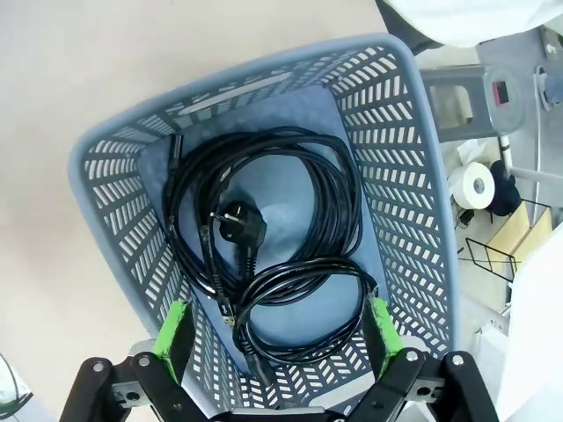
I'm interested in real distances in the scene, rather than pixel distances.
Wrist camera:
**Question:** Can you estimate how far the point at column 98, row 321 is from the point at column 120, row 169?
**Answer:** Approximately 18.6 centimeters

**Question:** At what distance from the camera does the point at column 229, row 270 appear?
**Answer:** Approximately 30.7 centimeters

**Question:** Estimate how far from the lens the point at column 98, row 321 is.
**Answer:** Approximately 29.5 centimeters

**Question:** Roughly how far is the point at column 25, row 215 from the point at column 229, row 270 in the actual scene?
**Answer:** Approximately 22.6 centimeters

**Question:** Going by depth from the camera, is the point at column 47, row 273 the nearer one relative to the point at column 120, row 169? (Y/N)
**Answer:** N

**Question:** Find the distance between the point at column 286, row 215 and the camera.
**Answer:** Approximately 31.1 centimeters

**Question:** What's the z-distance of the point at column 362, row 341 from the camera?
**Answer:** Approximately 34.3 centimeters

